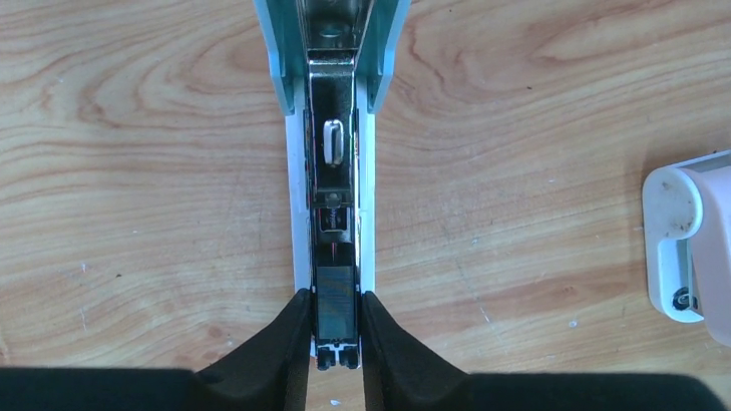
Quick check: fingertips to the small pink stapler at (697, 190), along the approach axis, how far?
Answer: 2.1 centimeters
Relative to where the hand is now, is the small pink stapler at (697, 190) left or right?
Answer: right
